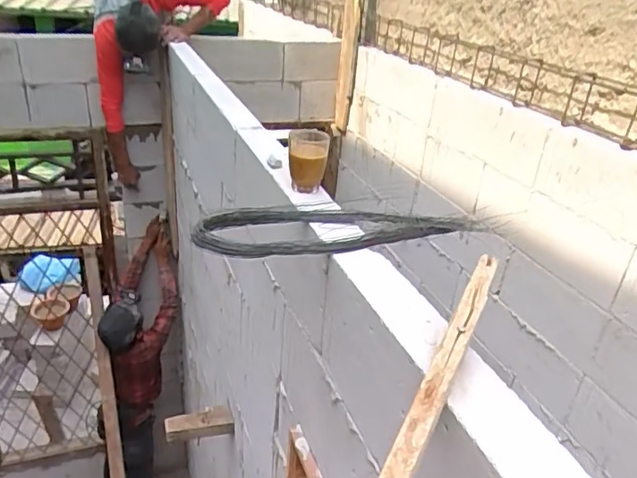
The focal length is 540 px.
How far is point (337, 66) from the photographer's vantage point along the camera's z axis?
2.709 metres

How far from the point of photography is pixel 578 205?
1497 mm

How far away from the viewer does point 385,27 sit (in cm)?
243.1

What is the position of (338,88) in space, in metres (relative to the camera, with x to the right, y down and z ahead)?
(0.099, -0.746, 2.686)

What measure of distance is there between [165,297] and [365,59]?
1.535m

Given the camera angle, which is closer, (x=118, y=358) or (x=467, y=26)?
(x=467, y=26)

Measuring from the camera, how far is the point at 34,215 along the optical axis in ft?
8.589

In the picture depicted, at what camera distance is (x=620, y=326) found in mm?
1396

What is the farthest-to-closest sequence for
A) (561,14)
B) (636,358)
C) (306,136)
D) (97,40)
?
(97,40) → (561,14) → (636,358) → (306,136)

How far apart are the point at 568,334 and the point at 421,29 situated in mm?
1345

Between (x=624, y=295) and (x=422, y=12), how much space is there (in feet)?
4.859

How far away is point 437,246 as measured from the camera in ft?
6.809

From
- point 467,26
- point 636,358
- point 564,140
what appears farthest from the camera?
point 467,26

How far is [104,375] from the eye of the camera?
2701 mm

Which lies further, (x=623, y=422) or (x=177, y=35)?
(x=177, y=35)

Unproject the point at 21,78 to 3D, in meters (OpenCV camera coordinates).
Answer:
(-1.216, -0.656, 2.200)

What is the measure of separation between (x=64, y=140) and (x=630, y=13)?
2219 mm

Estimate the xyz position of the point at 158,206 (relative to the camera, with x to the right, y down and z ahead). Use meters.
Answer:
(-0.778, -0.159, 2.630)

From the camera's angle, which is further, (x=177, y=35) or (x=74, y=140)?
(x=74, y=140)

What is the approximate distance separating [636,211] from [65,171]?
7.633 feet

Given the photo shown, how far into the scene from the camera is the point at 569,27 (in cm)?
157.9

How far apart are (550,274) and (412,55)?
1160mm

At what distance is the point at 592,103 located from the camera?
60.73 inches
